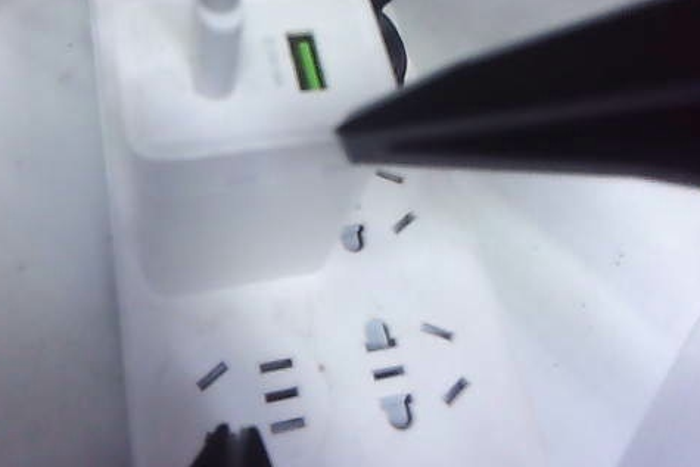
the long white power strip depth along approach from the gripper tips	5 centimeters
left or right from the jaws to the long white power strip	right
